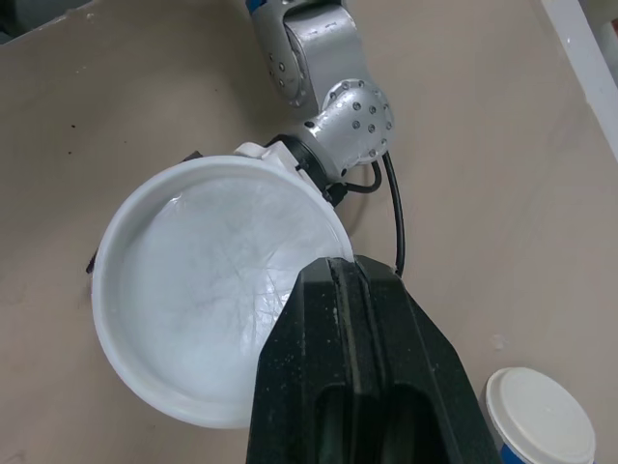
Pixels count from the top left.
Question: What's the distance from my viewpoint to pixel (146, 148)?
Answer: 8.8 inches

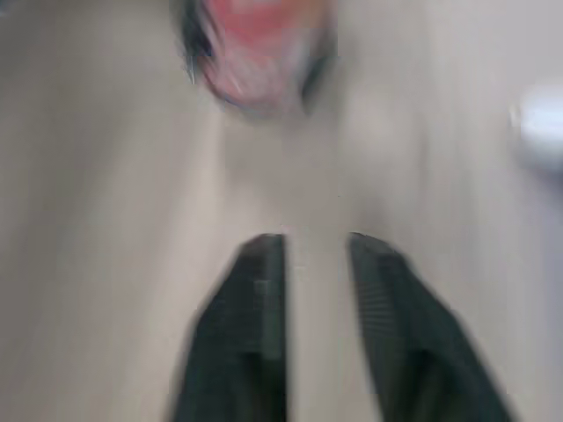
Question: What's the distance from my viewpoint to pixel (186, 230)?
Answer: 7.9 inches

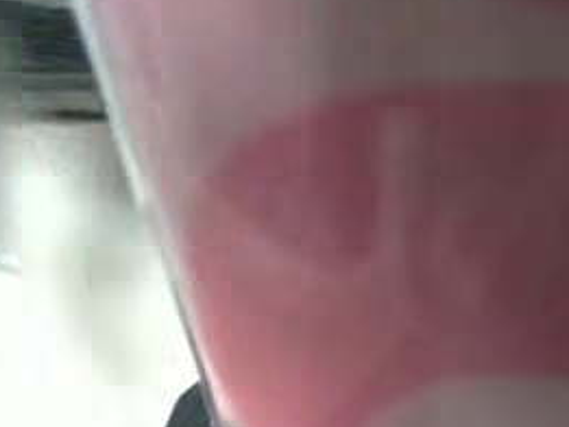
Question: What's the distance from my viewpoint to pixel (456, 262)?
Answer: 1.8 inches

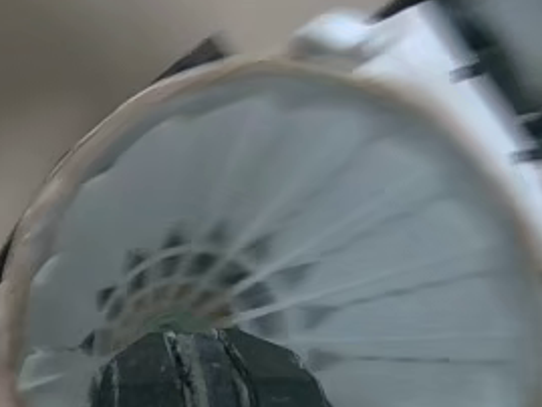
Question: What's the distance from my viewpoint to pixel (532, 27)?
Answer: 7.8 inches

